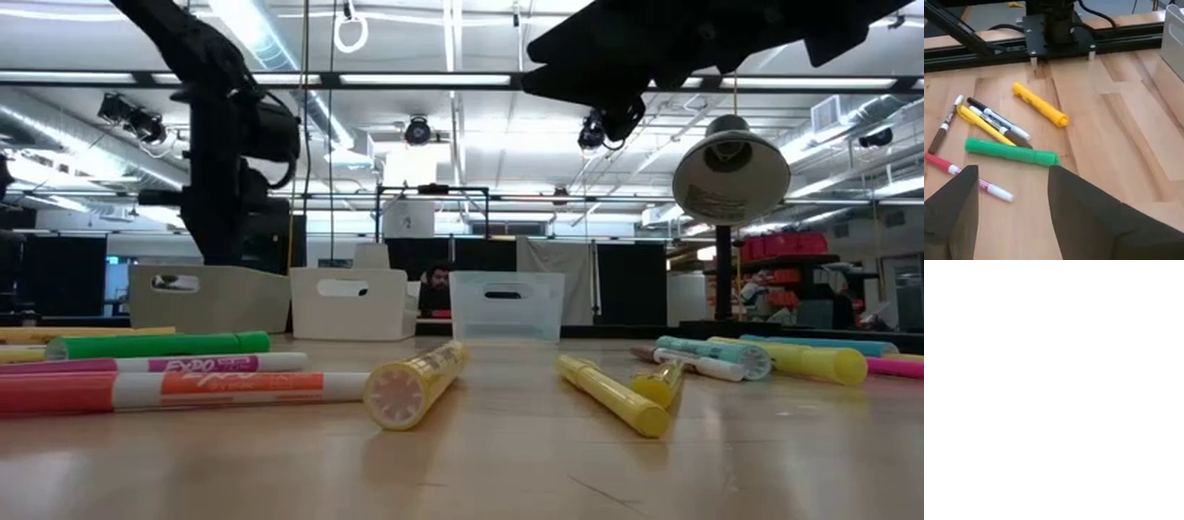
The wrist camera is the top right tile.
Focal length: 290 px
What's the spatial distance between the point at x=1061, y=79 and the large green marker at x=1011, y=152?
20.4 centimetres

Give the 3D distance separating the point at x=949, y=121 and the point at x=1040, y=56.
21.9 centimetres

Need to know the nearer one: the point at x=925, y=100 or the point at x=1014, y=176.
the point at x=1014, y=176

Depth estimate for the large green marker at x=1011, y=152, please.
35.7 centimetres

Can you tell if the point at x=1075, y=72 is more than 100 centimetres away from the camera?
no

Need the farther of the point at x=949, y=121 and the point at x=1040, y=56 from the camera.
the point at x=1040, y=56

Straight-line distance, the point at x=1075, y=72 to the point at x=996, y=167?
25.3 centimetres

